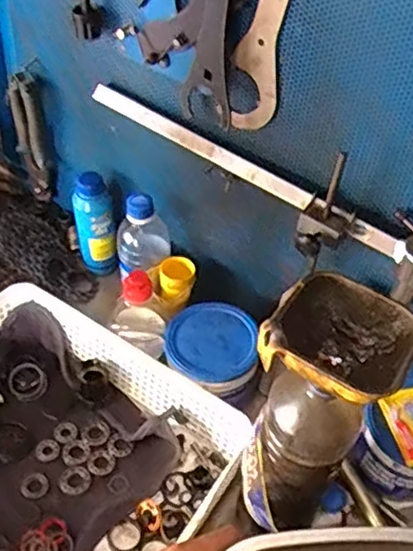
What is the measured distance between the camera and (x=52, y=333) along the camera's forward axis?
0.76m

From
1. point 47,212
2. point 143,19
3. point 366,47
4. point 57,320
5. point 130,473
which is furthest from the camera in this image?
point 47,212

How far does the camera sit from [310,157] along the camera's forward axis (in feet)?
2.05

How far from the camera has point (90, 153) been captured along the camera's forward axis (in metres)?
0.81

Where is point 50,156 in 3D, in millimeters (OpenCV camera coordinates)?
(-202, -154, 835)

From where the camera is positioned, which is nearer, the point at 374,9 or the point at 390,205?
the point at 374,9

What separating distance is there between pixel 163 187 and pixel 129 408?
256mm

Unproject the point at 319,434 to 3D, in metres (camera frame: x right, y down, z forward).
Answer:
(0.084, 0.118, 0.487)

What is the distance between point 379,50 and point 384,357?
10.25 inches

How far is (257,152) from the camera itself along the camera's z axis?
64.9 cm

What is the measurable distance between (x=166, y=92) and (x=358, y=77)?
196 millimetres

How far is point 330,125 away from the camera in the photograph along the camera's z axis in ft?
1.95

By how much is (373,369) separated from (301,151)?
9.84 inches

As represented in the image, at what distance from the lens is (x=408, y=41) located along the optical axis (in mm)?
518

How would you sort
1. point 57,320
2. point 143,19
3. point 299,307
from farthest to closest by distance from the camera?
point 57,320 → point 143,19 → point 299,307

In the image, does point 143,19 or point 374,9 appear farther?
point 143,19

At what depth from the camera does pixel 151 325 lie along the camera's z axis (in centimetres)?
71.0

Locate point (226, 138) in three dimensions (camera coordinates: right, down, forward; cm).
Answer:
(2.0, -13.7, 64.4)

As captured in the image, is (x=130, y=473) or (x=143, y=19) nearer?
(x=143, y=19)

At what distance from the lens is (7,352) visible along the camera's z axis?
74.8 centimetres

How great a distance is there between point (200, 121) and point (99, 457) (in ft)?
1.19

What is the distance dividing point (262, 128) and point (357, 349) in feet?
0.84

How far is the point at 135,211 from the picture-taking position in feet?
2.42
